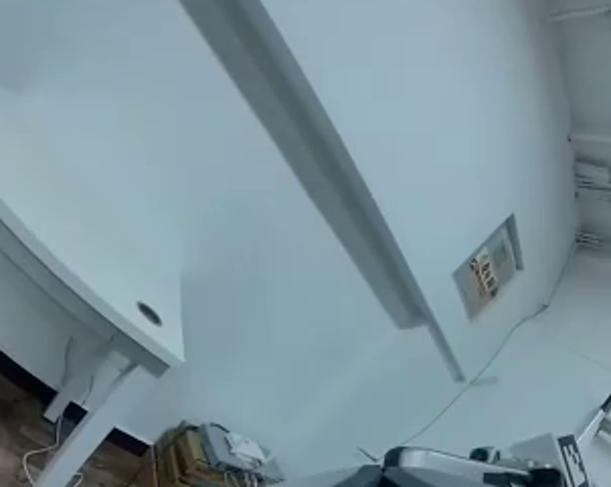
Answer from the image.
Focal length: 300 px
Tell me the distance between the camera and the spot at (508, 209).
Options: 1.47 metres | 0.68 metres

1.47 metres

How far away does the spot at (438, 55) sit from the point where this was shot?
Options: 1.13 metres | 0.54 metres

1.13 metres

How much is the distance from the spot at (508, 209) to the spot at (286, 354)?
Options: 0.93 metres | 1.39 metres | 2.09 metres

1.39 metres

